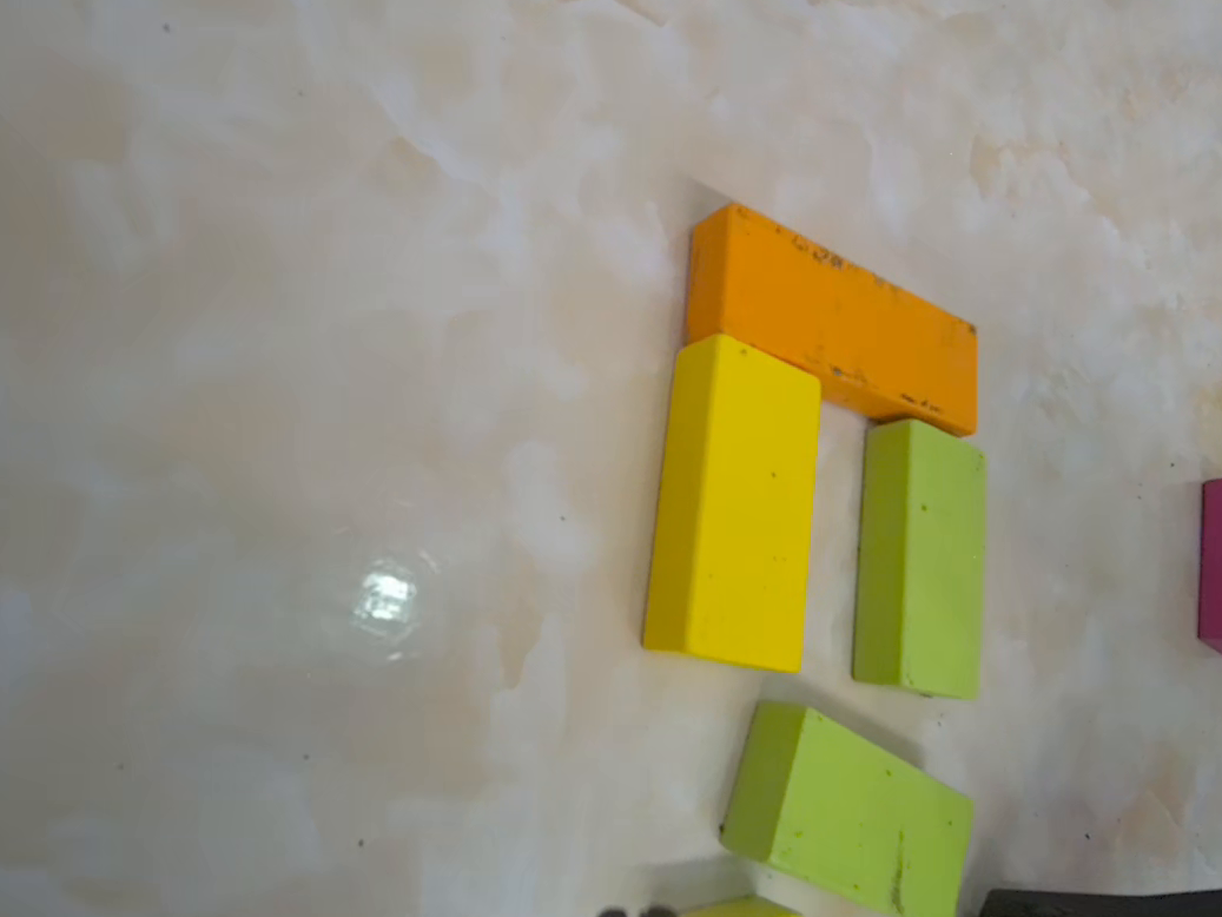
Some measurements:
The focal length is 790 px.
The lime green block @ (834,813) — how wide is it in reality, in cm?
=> 2.9 cm
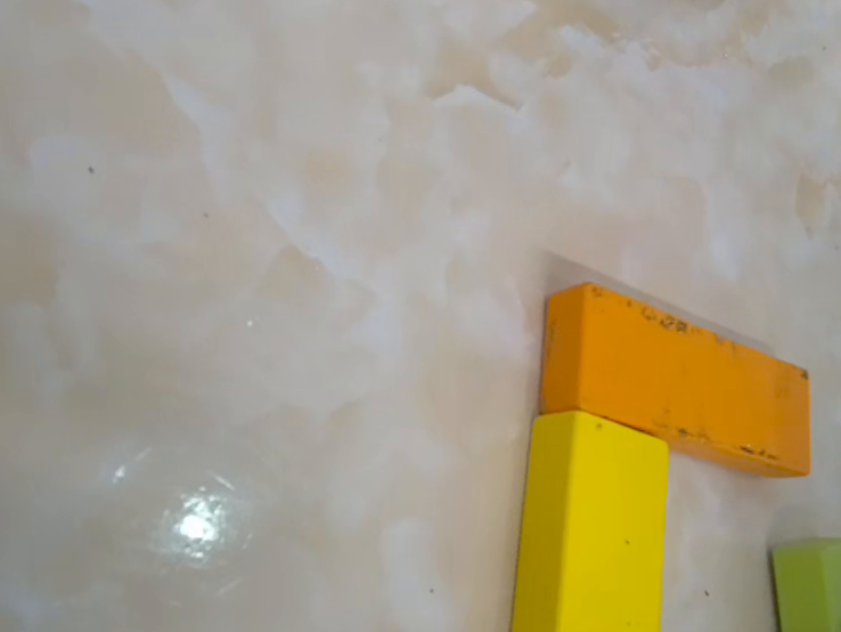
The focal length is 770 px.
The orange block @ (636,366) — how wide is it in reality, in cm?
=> 2.9 cm
